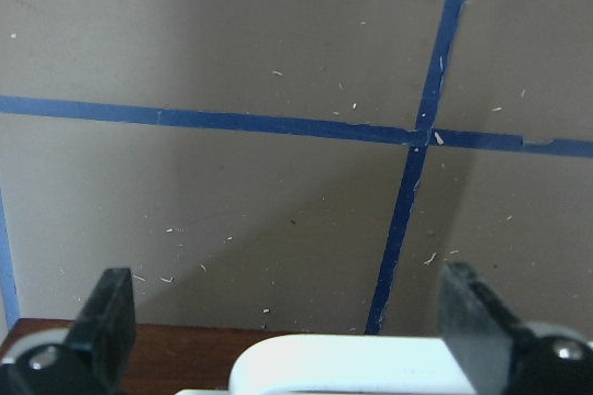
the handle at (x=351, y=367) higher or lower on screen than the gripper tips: Lower
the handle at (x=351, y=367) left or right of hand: Right
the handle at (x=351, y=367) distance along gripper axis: 0.030m
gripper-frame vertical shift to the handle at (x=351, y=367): 0.054m down
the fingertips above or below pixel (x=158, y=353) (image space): Above
